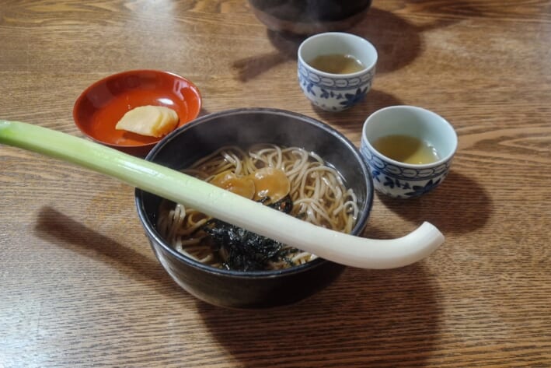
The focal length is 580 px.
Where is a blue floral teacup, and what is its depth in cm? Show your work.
Pixel: (407, 149)
Endpoints: (361, 134), (450, 163)
Apparent span = sqrt((450 - 361)^2 + (163 - 134)^2) = 94 px
Real span ≈ 7.9 cm
Depth = focal length * real span / apparent span = 580 * 7.9 / 94 = 48.7 cm
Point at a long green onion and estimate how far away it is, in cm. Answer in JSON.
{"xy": [203, 194], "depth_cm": 36.1}
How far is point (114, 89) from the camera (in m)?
0.559
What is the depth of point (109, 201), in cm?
48.1
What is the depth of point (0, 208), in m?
0.472
